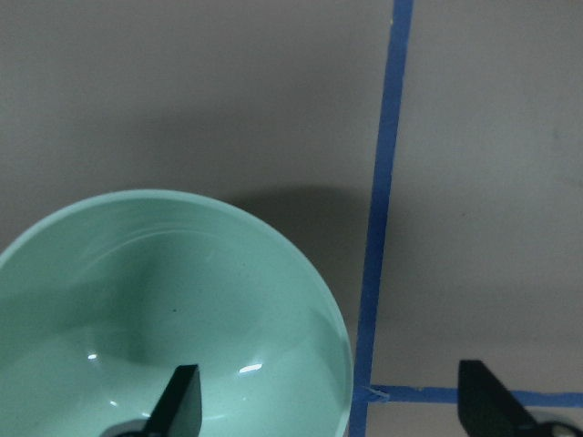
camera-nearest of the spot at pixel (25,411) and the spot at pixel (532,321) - the spot at pixel (25,411)
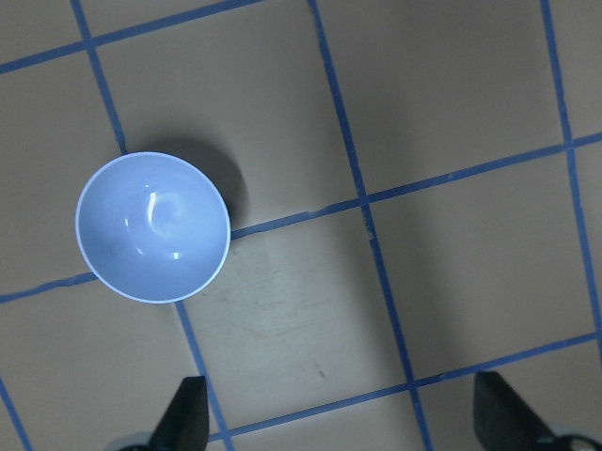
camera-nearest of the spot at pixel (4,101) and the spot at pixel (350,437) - the spot at pixel (4,101)
